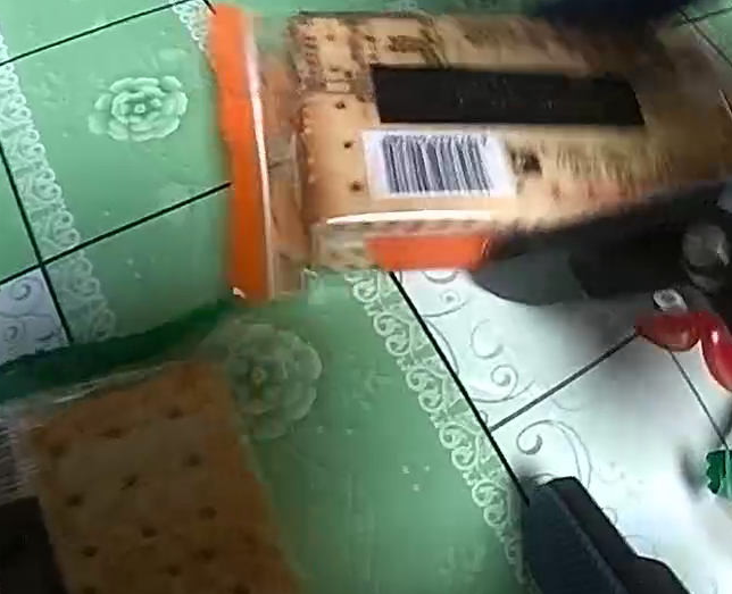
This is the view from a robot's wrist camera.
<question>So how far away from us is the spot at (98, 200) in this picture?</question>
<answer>Approximately 0.130 meters</answer>
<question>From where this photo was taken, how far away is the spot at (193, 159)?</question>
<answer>Approximately 0.138 meters</answer>
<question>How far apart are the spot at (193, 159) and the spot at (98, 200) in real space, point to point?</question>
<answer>Approximately 0.021 meters</answer>
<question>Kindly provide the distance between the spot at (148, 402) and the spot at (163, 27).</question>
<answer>Approximately 0.100 meters</answer>
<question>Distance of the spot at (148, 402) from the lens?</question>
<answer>Approximately 0.096 meters</answer>
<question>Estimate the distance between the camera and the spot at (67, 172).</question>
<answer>Approximately 0.132 meters</answer>
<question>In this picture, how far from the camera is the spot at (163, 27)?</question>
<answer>Approximately 0.154 meters</answer>
